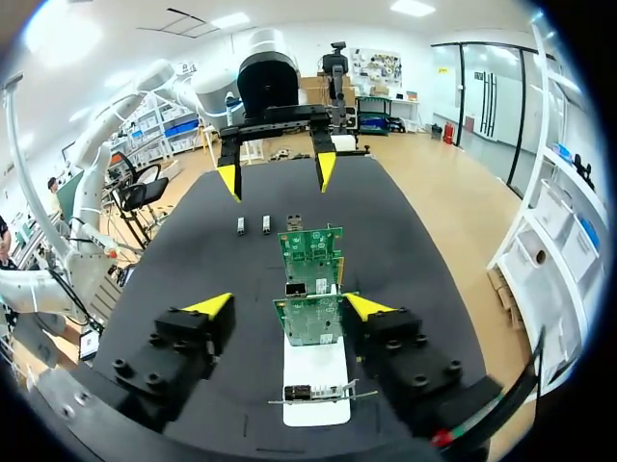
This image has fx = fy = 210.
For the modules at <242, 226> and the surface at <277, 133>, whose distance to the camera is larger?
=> modules at <242, 226>
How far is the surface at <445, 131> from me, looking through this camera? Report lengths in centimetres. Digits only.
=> 300
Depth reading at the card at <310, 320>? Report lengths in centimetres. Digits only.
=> 17
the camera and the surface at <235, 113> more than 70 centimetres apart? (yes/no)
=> No
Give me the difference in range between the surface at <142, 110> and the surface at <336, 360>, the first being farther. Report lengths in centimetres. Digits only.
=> 283
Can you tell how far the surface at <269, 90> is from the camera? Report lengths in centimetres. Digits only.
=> 19
